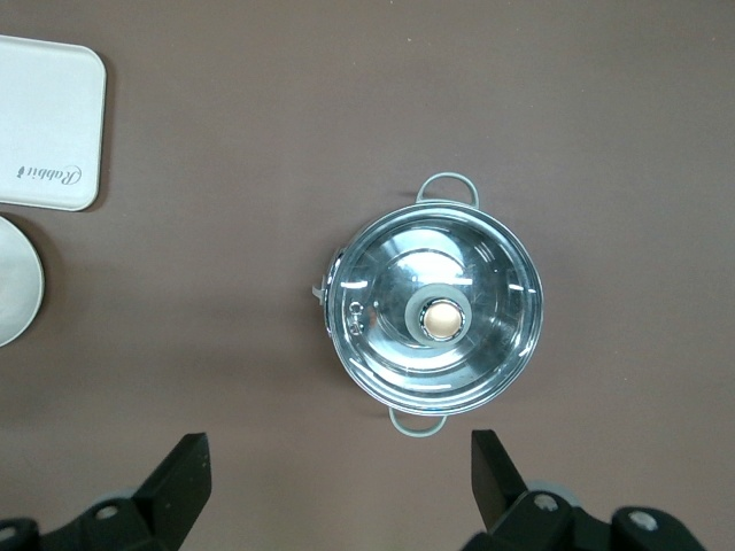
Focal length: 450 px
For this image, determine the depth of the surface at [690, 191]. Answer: 617 millimeters
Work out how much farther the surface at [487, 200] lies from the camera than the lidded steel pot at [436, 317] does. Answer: 172 millimeters
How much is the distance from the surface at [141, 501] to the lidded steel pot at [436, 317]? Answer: 356 millimeters
